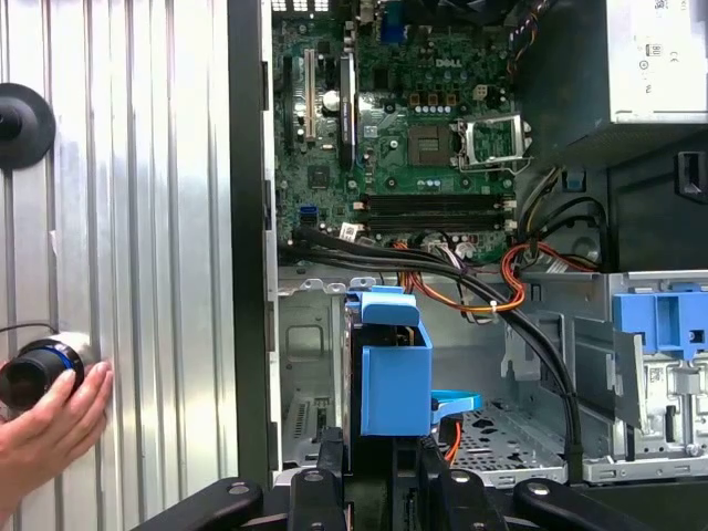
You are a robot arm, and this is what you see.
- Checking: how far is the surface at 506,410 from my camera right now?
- The camera is 43.7 cm from the surface at 506,410.
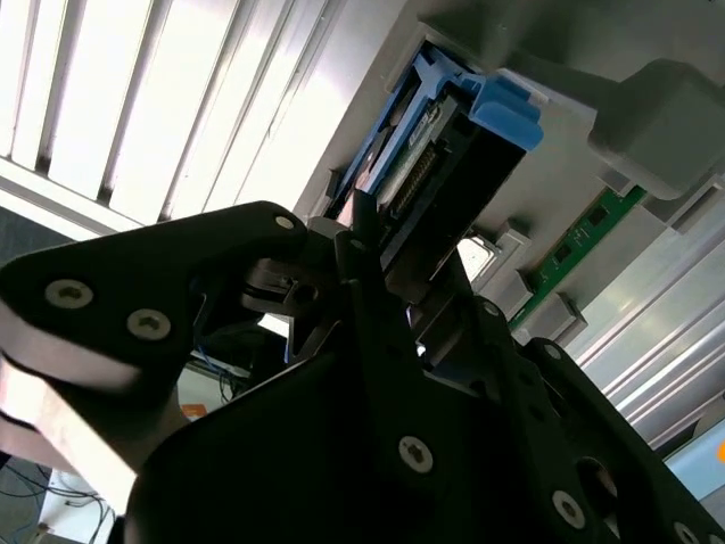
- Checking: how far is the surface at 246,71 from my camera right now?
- The camera is 24.5 cm from the surface at 246,71.
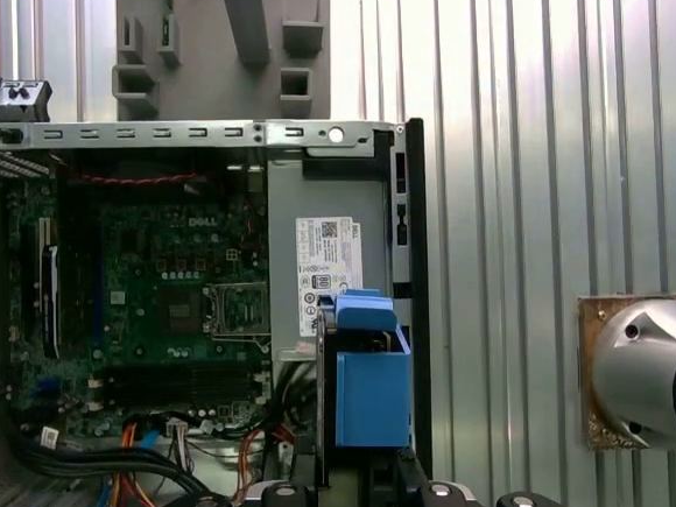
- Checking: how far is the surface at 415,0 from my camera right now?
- The camera is 48.0 cm from the surface at 415,0.
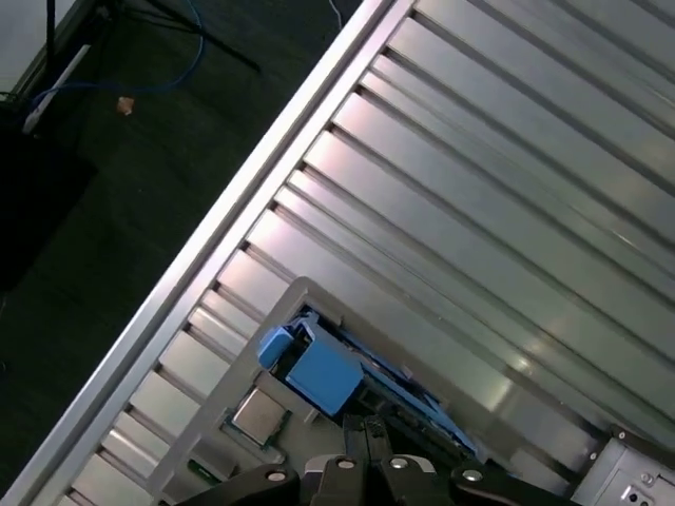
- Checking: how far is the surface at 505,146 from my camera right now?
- The camera is 33.7 cm from the surface at 505,146.
